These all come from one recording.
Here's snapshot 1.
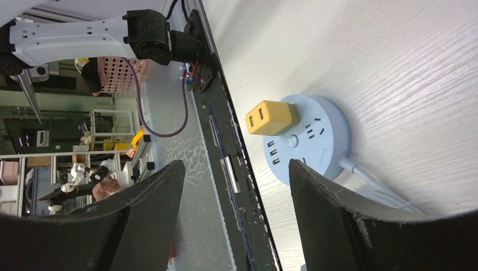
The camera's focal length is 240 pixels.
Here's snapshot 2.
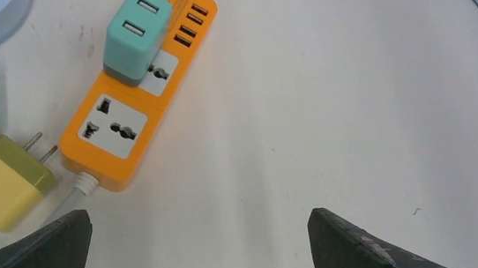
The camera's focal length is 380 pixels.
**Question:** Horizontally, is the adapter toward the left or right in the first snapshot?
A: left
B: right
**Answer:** B: right

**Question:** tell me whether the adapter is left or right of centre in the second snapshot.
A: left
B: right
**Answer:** A: left

